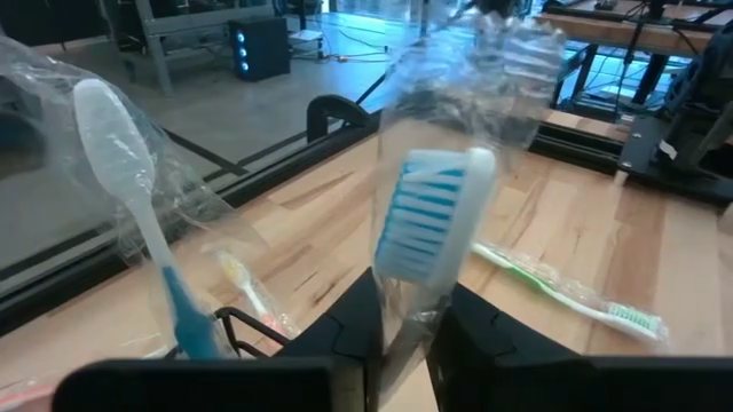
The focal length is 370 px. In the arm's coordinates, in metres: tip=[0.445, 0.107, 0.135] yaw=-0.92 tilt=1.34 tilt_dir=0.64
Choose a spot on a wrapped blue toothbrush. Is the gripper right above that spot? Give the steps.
Wrapped blue toothbrush: pixel (431, 223)
Going straight down, the gripper lands: below the image
Gap right in the image ≈ 0.001 m
Gap up in the image ≈ -0.020 m, ignoring height (the point only appears above the landing spot because of the viewpoint)
Image right, in the arm's axes = (cos(yaw), sin(yaw)) = (cos(-0.92), sin(-0.92)) = (0.606, -0.796)
Image up, in the arm's axes = (-sin(yaw), cos(yaw)) = (0.796, 0.606)
Move = gap right × image right + gap up × image up = 0.001 × (0.606, -0.796) + (-0.020) × (0.796, 0.606) = (-0.015, -0.013) m
Target = tip + move = (0.445, 0.107) + (-0.015, -0.013) = (0.430, 0.094) m
Distance to move = √((-0.015)² + (-0.013)²) = 0.01985 m
Lined up (within 0.02 m)? 0.01985 < 0.02, so yes
